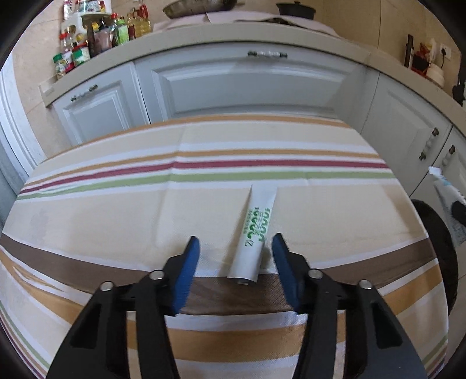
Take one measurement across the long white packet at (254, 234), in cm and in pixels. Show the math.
Actual size ≈ 1.9 cm
Edge pixels: (241, 231), (266, 237)
Size in pixels = √((266 - 241)² + (237 - 231)²) = 26 px
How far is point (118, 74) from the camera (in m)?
0.35
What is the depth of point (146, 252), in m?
0.12
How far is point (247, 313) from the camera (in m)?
0.10
